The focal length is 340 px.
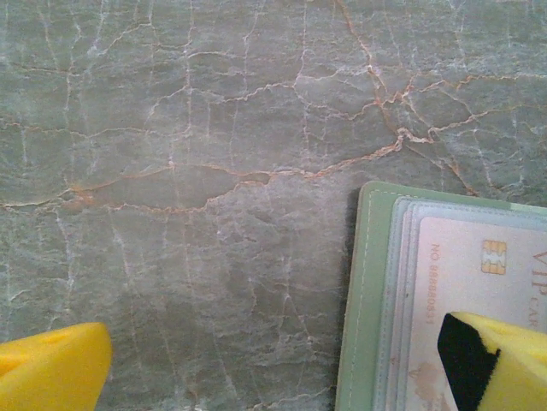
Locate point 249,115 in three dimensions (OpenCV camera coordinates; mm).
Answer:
(-7, -35, 129)

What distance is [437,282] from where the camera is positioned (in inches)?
4.47

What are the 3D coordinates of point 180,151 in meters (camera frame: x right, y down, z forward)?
(-0.033, -0.020, 0.127)

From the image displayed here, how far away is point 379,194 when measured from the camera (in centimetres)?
11.7

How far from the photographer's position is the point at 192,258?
0.12m

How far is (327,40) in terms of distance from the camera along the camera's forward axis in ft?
0.44

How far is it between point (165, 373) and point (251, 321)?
3.5 centimetres

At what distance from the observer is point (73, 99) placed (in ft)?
0.42

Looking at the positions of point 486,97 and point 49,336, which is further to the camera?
point 486,97

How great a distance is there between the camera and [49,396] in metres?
0.07

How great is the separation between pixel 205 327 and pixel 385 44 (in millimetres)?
130

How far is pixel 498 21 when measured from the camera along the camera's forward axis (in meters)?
0.14

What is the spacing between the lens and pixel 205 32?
132mm

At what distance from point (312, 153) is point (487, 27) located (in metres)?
0.09

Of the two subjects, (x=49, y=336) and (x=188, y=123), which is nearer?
(x=49, y=336)

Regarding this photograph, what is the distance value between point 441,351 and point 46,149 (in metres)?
0.15

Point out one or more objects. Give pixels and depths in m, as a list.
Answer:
- marble table [214, 171]: 0.126 m
